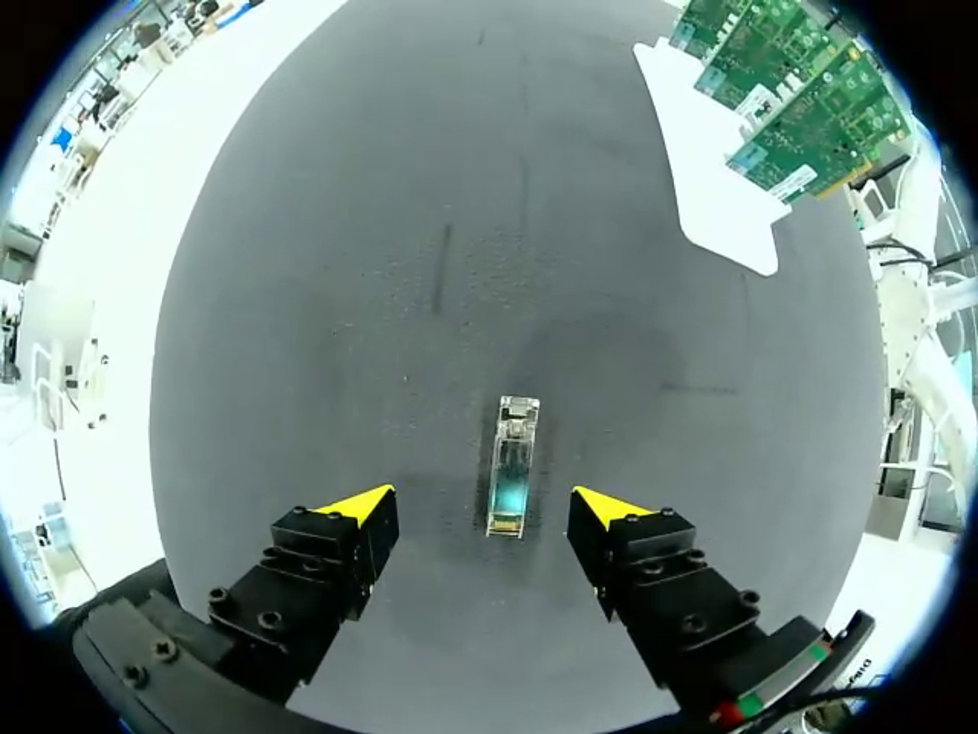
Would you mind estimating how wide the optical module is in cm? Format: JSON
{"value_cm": 1.5}
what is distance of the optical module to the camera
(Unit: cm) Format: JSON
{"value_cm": 11.7}
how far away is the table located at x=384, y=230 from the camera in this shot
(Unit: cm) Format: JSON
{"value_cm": 13.0}
